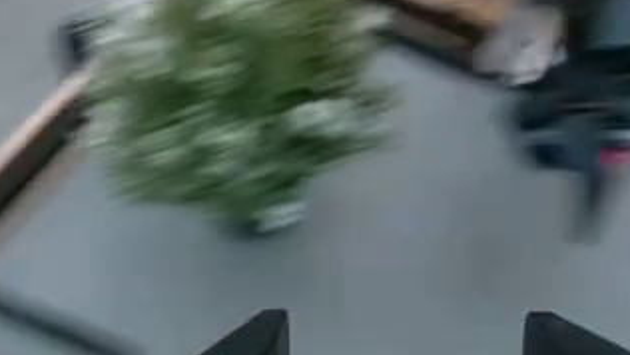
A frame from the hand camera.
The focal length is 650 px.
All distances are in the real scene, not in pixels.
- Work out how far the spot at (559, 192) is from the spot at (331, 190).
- 0.202 m
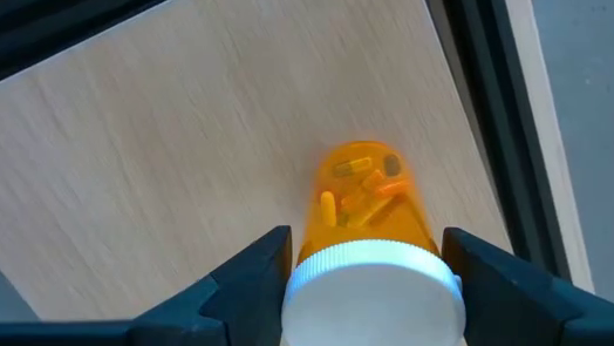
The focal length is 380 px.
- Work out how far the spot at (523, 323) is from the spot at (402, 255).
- 0.026 m
